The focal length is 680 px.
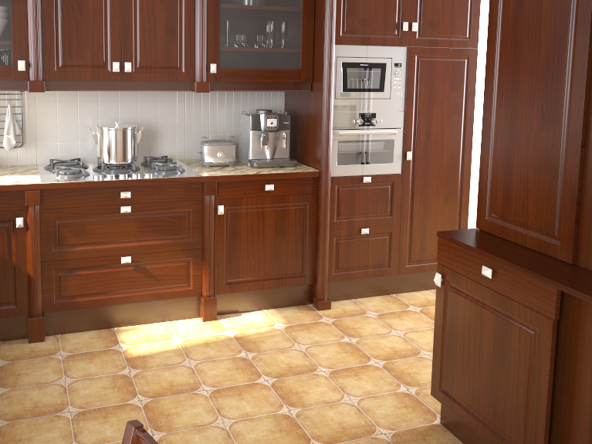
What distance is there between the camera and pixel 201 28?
3573 millimetres

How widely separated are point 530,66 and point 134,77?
2.05 m

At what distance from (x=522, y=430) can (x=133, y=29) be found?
2575mm

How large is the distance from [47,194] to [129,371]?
0.96m

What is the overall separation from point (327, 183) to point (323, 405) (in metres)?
1.34

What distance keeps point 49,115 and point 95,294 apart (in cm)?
107

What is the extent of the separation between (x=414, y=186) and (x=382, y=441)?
1.85 metres

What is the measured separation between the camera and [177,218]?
3675mm

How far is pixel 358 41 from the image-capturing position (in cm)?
384

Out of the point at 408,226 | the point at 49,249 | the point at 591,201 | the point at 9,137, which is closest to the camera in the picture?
the point at 591,201

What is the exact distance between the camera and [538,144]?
235 cm

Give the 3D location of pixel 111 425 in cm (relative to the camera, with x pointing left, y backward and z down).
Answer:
(73, -278, 79)

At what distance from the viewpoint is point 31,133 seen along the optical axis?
3.83 meters

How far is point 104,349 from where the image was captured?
3.44 m

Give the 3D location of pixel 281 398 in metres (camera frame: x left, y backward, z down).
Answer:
(0.06, -3.03, 0.75)

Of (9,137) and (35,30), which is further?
(9,137)

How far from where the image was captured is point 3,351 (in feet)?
11.1

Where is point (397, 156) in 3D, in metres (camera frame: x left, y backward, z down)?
(-0.61, -4.11, -0.40)

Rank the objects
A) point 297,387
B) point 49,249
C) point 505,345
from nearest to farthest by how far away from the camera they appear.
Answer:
point 505,345 → point 297,387 → point 49,249

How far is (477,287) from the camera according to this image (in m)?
2.47

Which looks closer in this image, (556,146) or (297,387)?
(556,146)

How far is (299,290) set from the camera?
13.4 feet

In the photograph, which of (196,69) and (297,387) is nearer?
(297,387)
